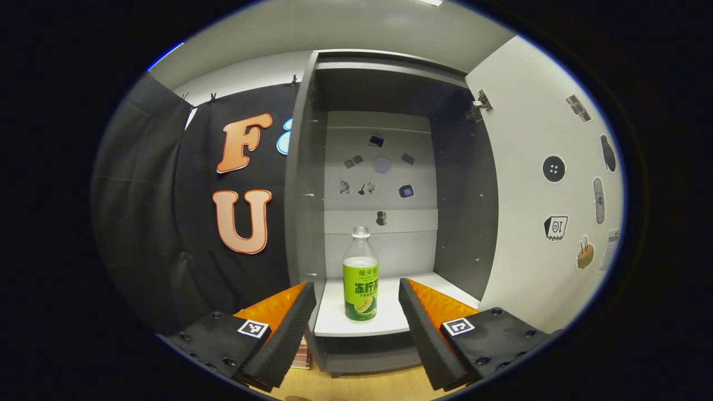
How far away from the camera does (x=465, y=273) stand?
36.1 cm

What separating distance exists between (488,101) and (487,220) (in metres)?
0.296

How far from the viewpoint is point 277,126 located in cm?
70.1

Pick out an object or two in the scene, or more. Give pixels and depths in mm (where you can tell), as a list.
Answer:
- grey cabinet (303,184): 267 mm
- white door (540,184)
- clear bottle (360,275)

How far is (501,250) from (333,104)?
622mm

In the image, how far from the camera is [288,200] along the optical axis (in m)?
0.220

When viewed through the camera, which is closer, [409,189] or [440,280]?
[440,280]

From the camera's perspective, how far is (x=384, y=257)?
1.750 feet

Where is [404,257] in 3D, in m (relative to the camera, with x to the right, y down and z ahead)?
(0.156, 0.199, 0.537)

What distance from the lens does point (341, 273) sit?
0.523 metres

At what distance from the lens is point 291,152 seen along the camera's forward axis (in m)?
0.221

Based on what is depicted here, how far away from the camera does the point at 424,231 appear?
1.787 feet

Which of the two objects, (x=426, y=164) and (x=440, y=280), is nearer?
(x=440, y=280)

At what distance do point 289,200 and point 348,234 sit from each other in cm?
33.7

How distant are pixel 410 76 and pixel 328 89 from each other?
21.4 centimetres

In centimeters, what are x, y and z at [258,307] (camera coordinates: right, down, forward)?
(-6.7, 8.2, 9.0)

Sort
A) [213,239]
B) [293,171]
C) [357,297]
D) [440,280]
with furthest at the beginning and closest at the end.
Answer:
[213,239], [440,280], [357,297], [293,171]

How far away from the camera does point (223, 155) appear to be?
66.0 centimetres
